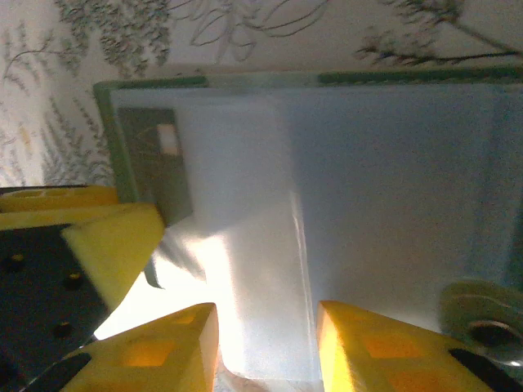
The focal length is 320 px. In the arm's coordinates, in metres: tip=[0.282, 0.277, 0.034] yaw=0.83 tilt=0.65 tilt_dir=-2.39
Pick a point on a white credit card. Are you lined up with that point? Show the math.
White credit card: pixel (246, 246)
Where the gripper would land if lowered straight down: (299, 286)
Error right in the image: about -0.021 m
Error up in the image: about 0.009 m
Image right, in the arm's axes = (cos(yaw), sin(yaw)) = (cos(0.83), sin(0.83)) = (0.675, 0.738)
Image up, in the arm's axes = (-sin(yaw), cos(yaw)) = (-0.738, 0.675)
Move = error right * image right + error up * image up = -0.021 * (0.675, 0.738) + 0.009 * (-0.738, 0.675) = (-0.021, -0.009) m
Target = tip + move = (0.282, 0.277) + (-0.021, -0.009) = (0.261, 0.268) m
Length of the move = sqrt((-0.021)^2 + (-0.009)^2) = 0.023 m
Lined up (within 0.02 m)? 0.023 >= 0.02, so no
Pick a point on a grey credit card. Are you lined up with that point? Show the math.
Grey credit card: pixel (156, 163)
Where the gripper would land if lowered straight down: (299, 286)
Error right in the image: about -0.063 m
Error up in the image: about 0.033 m
Image right, in the arm's axes = (cos(yaw), sin(yaw)) = (cos(0.83), sin(0.83)) = (0.675, 0.738)
Image up, in the arm's axes = (-sin(yaw), cos(yaw)) = (-0.738, 0.675)
Move = error right * image right + error up * image up = -0.063 * (0.675, 0.738) + 0.033 * (-0.738, 0.675) = (-0.067, -0.024) m
Target = tip + move = (0.282, 0.277) + (-0.067, -0.024) = (0.215, 0.253) m
Length of the move = sqrt((-0.067)^2 + (-0.024)^2) = 0.071 m
Lined up (within 0.02 m)? 0.071 >= 0.02, so no
